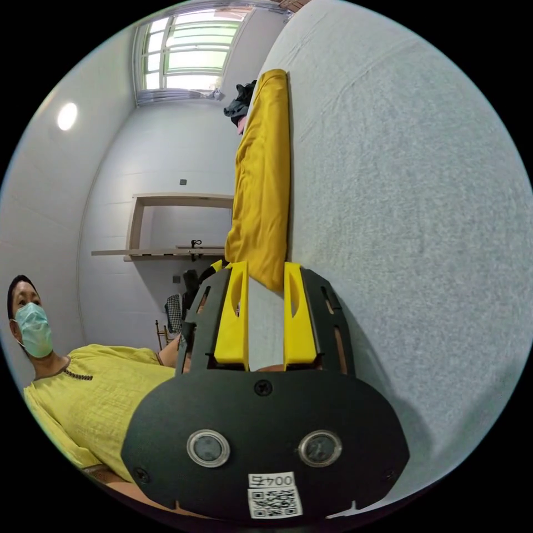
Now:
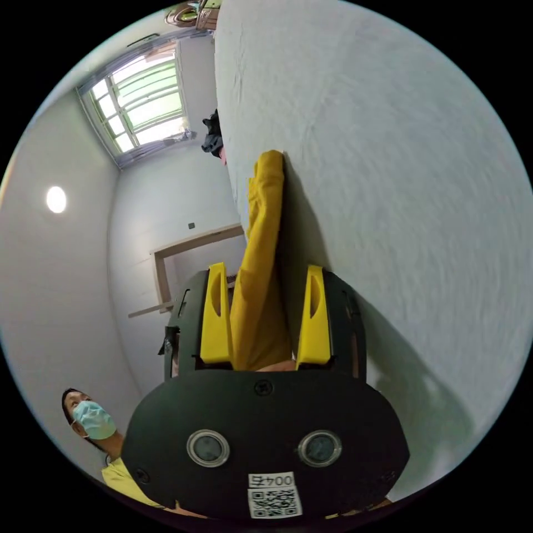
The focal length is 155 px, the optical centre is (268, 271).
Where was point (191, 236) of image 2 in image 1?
[179, 192]
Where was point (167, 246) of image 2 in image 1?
[152, 195]
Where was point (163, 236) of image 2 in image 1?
[152, 183]
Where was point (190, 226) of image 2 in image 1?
[181, 182]
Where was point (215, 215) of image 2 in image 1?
[209, 180]
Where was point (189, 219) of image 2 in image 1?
[183, 174]
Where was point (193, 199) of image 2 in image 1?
[194, 157]
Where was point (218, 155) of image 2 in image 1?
[236, 122]
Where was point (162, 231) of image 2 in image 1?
[153, 178]
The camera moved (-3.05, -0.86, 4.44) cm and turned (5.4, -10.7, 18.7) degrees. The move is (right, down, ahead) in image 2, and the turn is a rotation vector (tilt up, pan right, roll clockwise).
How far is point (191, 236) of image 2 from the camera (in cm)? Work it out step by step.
Same point in image 1: (179, 192)
Lens distortion: too large to triangulate
Depth ≈ 299.0 cm
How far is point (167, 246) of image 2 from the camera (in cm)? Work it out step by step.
Same point in image 1: (152, 195)
Lens distortion: too large to triangulate
Depth ≈ 284.9 cm
